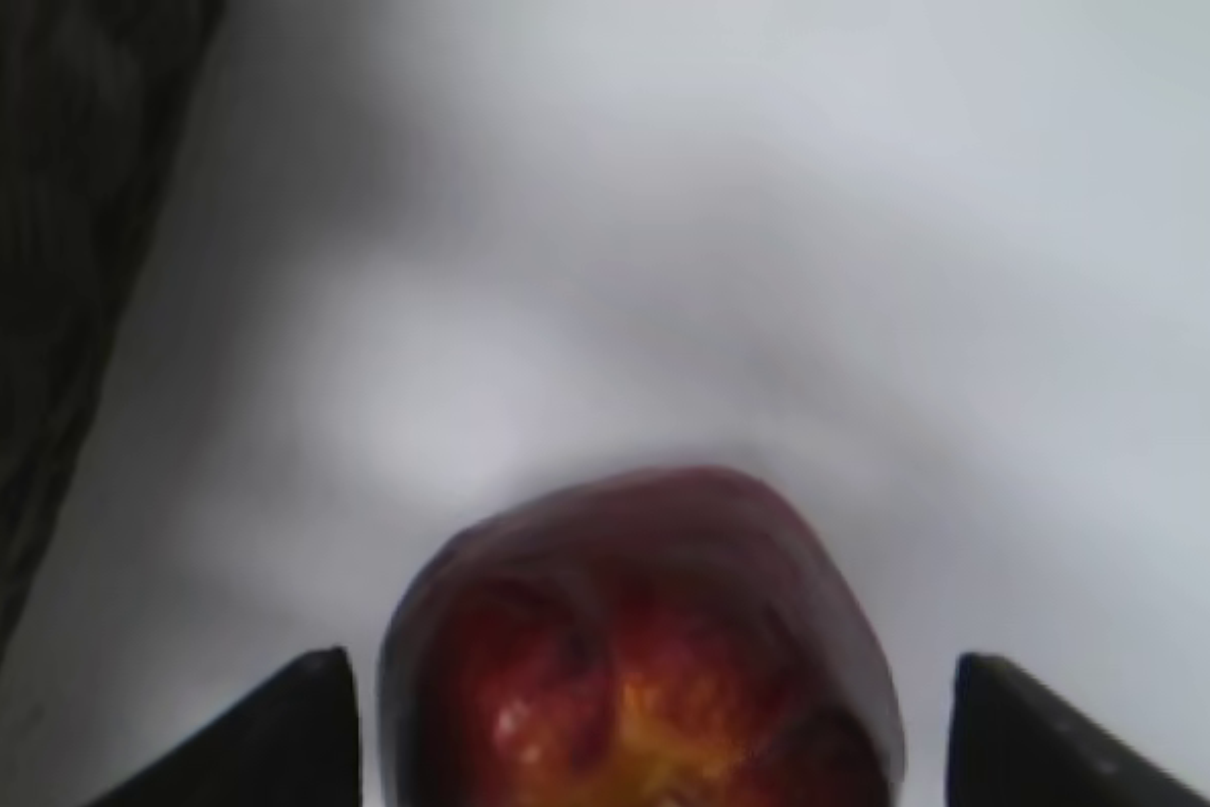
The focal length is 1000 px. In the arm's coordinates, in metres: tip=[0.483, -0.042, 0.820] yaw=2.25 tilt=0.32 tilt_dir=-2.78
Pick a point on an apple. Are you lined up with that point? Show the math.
Apple: pixel (638, 716)
Spot straight below the gripper: (654, 731)
Gap right in the image ≈ -0.005 m
Gap up in the image ≈ 0.008 m
Image right, in the arm's axes = (cos(yaw), sin(yaw)) = (cos(2.25), sin(2.25)) = (-0.628, 0.778)
Image up, in the arm's axes = (-sin(yaw), cos(yaw)) = (-0.778, -0.628)
Move = gap right · image right + gap up · image up = -0.005 · (-0.628, 0.778) + 0.008 · (-0.778, -0.628) = (-0.003, -0.009) m
Target = tip + move = (0.483, -0.042) + (-0.003, -0.009) = (0.480, -0.051) m
Distance to move = √((-0.003)² + (-0.009)²) = 0.009 m
Lined up (within 0.02 m)? 0.009 < 0.02, so yes
